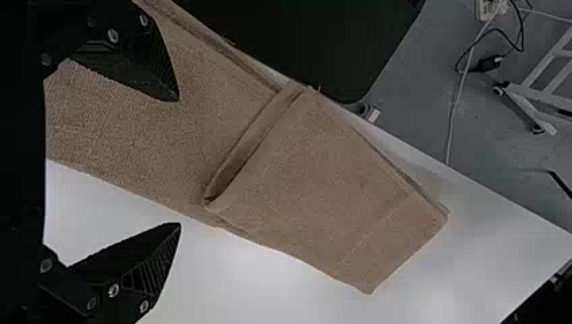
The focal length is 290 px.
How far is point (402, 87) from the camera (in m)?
1.25
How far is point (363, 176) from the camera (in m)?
0.35
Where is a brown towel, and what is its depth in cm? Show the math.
Position in the image: (244, 151)
Endpoints: (214, 225), (274, 83)
Apparent size = √((274 − 214)² + (225 − 83)²) = 154 px
True size ≈ 16.1 cm
Depth = focal length × true size ÷ apparent size = 290 × 16.1 ÷ 154 = 30.3 cm
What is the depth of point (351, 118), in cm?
32.2
